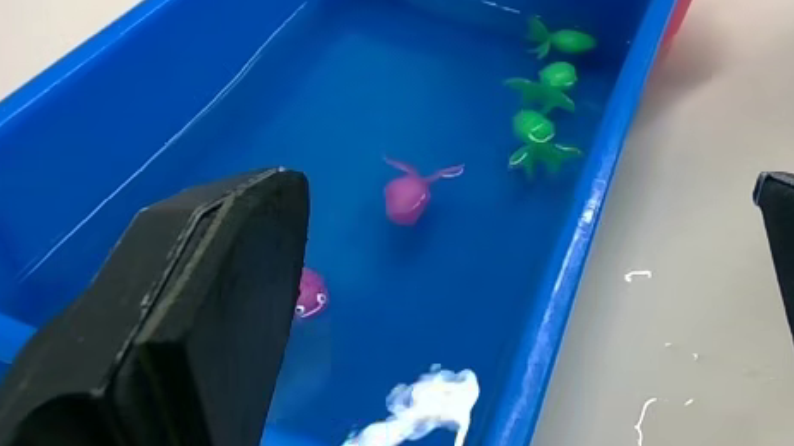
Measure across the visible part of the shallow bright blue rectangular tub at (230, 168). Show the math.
Real size ≈ 19.0 cm
Edges: (11, 96), (576, 282)
Size in the image = sqrt((576 - 11)^2 + (282 - 96)^2) = 595 px
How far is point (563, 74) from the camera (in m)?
0.336
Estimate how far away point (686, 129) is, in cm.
35.6
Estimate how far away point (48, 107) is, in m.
0.223
